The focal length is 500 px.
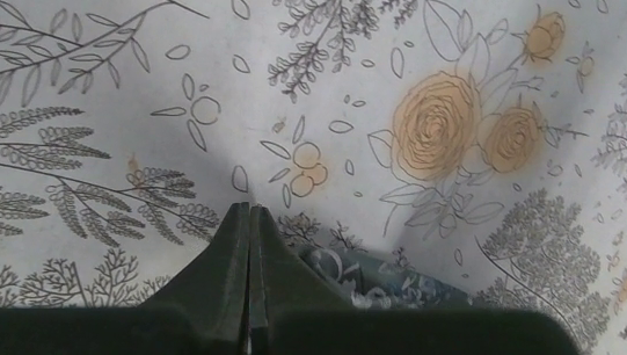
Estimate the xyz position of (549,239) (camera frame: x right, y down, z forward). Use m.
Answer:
(0.105, 0.027, 0.237)

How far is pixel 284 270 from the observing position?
95 millimetres

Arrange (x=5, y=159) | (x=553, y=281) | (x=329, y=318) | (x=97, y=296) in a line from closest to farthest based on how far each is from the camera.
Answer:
(x=329, y=318)
(x=5, y=159)
(x=97, y=296)
(x=553, y=281)

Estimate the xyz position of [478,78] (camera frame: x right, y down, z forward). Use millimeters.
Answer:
(58, -35, 181)

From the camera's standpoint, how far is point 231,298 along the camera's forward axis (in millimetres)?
80

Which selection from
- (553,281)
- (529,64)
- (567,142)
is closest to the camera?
(529,64)

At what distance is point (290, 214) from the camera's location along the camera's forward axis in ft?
0.529

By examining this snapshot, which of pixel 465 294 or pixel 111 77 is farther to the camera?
pixel 465 294

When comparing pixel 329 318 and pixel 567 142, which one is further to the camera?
pixel 567 142

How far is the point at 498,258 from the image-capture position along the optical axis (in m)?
0.223

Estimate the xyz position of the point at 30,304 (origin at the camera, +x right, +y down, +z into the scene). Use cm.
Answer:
(-7.7, 3.5, 12.9)

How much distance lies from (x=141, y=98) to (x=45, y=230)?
43mm

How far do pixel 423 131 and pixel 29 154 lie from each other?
0.124m

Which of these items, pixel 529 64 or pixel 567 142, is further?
pixel 567 142

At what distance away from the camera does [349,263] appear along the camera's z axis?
7.09 inches

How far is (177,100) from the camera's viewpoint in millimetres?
130

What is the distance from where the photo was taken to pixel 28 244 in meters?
0.124

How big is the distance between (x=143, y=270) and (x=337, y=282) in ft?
0.224

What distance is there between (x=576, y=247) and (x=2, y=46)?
0.249m

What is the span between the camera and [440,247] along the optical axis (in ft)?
0.664

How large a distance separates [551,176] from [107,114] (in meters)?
0.182

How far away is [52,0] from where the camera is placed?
0.107 meters

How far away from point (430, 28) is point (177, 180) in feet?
0.308
